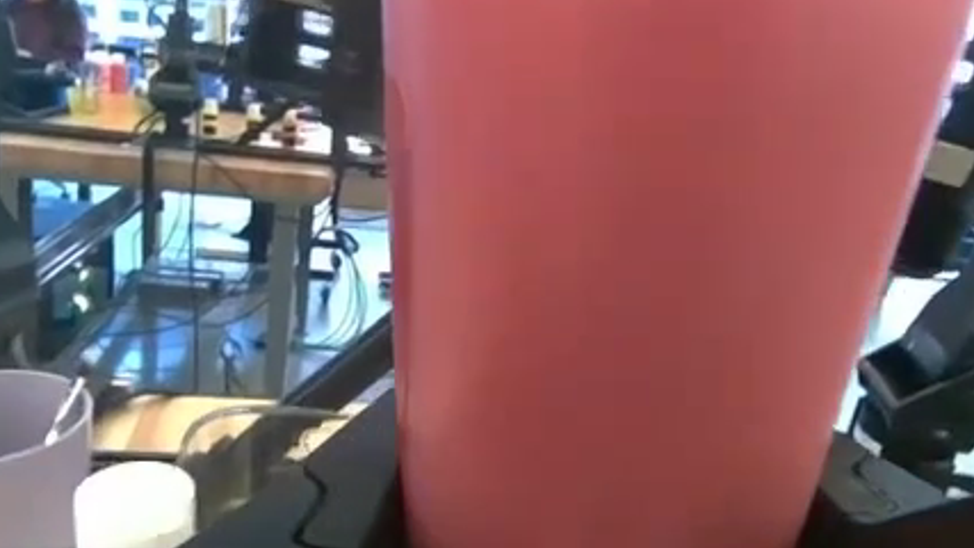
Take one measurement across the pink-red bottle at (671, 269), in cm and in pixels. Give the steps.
Physical size: about 4.0 cm
Edge pixels: (395, 269), (883, 269)
Size in pixels = 883 - 395 = 488 px
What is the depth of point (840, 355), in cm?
6.1
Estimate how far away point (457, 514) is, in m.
0.067
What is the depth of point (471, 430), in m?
0.064
